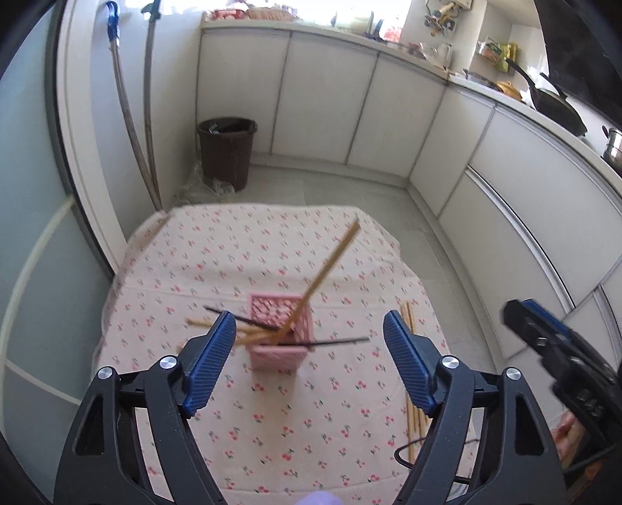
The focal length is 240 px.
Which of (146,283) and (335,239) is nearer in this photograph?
(146,283)

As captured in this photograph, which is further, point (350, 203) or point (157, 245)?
point (350, 203)

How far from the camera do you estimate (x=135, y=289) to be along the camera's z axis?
34.3 centimetres

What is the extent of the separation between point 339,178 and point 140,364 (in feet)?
4.084

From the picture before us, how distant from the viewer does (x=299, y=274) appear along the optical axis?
1.424ft

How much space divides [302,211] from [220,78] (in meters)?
0.832

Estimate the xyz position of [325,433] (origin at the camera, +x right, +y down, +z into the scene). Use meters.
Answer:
(0.019, 0.246, 0.260)

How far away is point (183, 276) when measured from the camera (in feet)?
1.270

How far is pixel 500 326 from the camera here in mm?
627

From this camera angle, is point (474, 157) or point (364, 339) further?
point (474, 157)

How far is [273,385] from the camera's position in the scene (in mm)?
298

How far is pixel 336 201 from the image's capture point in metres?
1.126

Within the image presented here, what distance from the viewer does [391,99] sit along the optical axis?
3.107ft

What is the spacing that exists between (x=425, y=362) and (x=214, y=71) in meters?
1.213

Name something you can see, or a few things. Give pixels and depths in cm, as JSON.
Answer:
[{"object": "brown bin", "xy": [228, 152], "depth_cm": 83.6}, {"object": "pink lattice holder", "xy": [278, 350], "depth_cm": 24.0}, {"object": "cherry-print tablecloth", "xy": [233, 253], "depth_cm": 43.9}]

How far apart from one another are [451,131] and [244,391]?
1.252m

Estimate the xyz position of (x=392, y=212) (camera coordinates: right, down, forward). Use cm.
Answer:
(41.0, -21.0, 116.3)

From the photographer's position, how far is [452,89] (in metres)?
0.827
